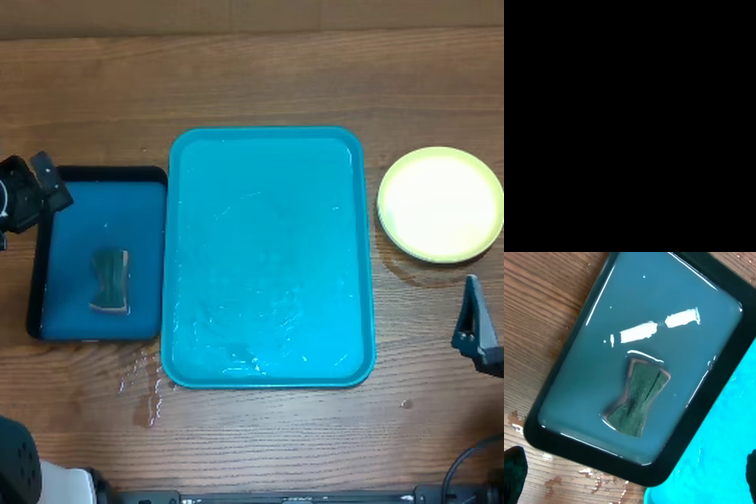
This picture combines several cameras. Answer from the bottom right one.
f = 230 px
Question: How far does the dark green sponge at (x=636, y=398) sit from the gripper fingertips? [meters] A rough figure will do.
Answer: 0.18 metres

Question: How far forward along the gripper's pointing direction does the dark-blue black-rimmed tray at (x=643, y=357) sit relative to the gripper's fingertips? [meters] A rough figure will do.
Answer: 0.19 metres

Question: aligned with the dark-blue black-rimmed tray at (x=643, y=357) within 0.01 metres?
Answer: no

